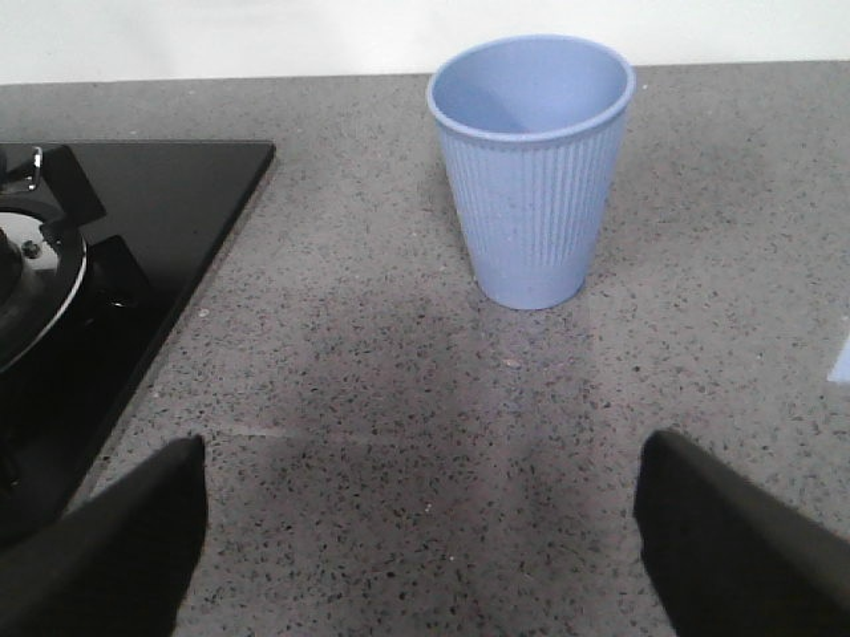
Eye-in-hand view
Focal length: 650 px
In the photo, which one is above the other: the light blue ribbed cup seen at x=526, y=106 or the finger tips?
the light blue ribbed cup seen at x=526, y=106
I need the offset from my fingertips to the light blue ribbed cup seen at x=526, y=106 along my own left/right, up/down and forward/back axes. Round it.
5 centimetres to the right, 5 centimetres up, 22 centimetres forward
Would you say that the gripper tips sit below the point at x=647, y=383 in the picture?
yes
